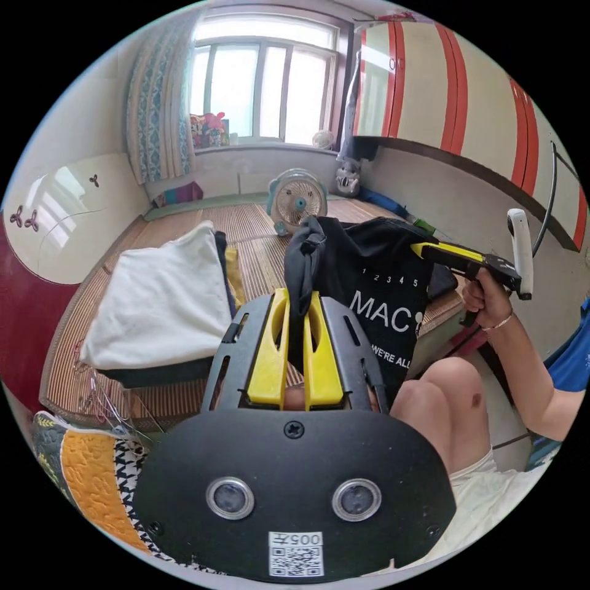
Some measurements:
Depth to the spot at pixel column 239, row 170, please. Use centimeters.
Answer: 130.6 centimeters
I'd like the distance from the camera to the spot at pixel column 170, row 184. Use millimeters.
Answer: 1111 millimeters
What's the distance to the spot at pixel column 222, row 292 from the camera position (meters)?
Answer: 0.297 meters
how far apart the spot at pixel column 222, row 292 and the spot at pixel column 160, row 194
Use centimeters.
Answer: 171.2 centimeters
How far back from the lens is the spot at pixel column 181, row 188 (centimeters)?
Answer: 119.3 centimeters
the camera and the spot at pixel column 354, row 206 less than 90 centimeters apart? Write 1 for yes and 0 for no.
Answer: 0
